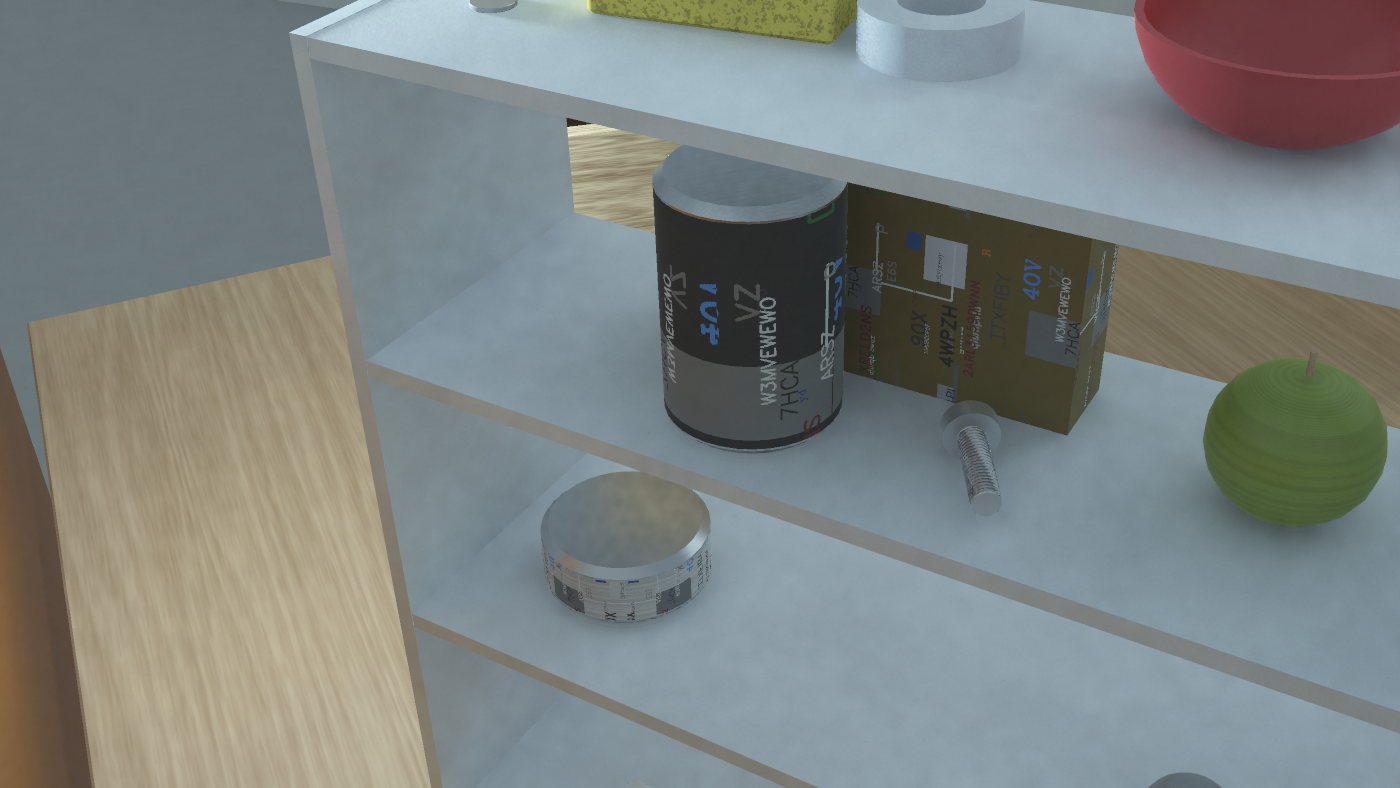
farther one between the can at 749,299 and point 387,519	point 387,519
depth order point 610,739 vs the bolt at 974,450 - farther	point 610,739
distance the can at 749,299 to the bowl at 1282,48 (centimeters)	20.4
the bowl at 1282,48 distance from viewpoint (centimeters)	52.9
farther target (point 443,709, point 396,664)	point 396,664
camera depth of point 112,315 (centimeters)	133.1
